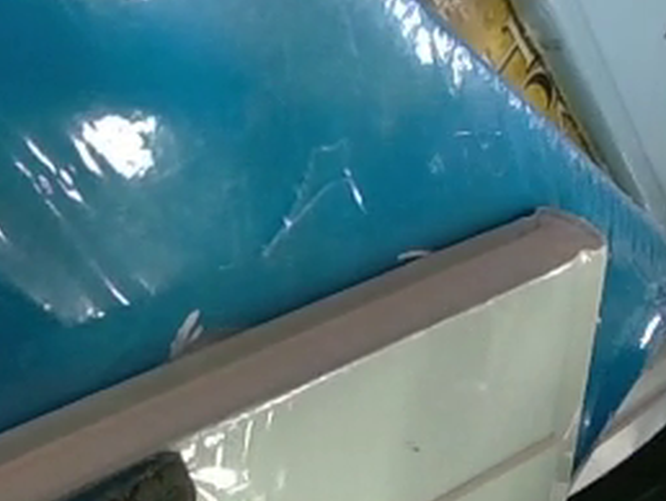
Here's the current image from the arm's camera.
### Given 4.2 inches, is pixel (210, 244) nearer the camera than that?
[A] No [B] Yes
A

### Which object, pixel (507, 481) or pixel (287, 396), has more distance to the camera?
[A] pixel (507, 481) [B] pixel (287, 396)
A

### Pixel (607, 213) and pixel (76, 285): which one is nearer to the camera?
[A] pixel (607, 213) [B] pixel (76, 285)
B

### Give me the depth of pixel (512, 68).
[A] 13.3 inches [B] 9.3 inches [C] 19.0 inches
B

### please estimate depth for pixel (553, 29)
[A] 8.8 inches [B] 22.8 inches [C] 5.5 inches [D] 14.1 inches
A

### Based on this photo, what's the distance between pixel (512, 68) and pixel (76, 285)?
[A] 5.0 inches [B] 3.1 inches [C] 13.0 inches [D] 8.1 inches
A

